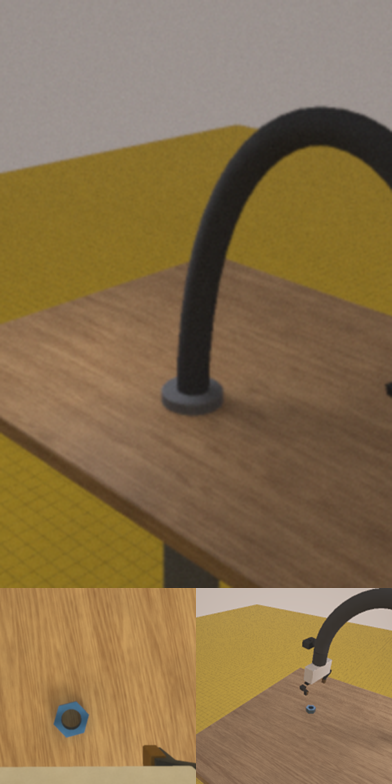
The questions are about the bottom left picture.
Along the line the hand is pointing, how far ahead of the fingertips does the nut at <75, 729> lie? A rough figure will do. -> Approximately 0.09 m.
